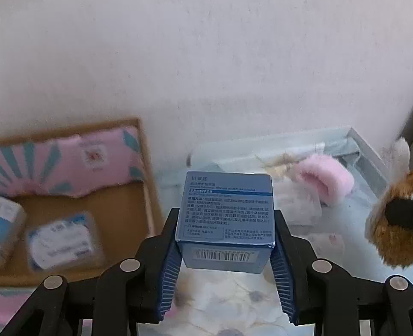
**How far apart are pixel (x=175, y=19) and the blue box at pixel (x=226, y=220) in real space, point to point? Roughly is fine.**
20 centimetres

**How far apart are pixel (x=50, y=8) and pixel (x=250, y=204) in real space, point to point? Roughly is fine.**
24 centimetres

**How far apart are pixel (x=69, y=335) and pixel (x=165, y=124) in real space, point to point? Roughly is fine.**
25 centimetres

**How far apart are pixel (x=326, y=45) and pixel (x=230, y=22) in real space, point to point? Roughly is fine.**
13 centimetres

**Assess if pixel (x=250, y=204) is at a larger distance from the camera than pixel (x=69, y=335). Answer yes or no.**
Yes

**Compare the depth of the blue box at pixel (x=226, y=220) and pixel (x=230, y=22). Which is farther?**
Pixel (x=230, y=22)

